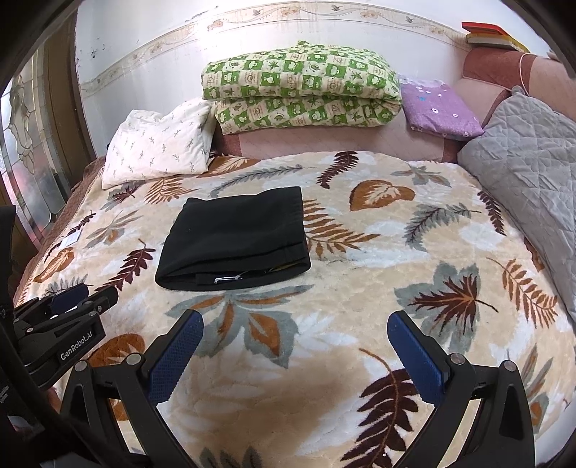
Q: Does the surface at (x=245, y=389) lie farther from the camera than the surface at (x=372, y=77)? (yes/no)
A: No
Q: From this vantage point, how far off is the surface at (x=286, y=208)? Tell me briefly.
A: Depth: 10.2 inches.
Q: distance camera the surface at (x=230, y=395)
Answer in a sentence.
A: I'd estimate 6.0 inches.
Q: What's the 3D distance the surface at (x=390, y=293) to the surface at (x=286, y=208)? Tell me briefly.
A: Somewhere around 6.2 inches.
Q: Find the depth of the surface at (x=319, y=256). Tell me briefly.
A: Looks like 11.3 inches.
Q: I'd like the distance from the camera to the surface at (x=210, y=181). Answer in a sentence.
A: Its depth is about 19.8 inches.
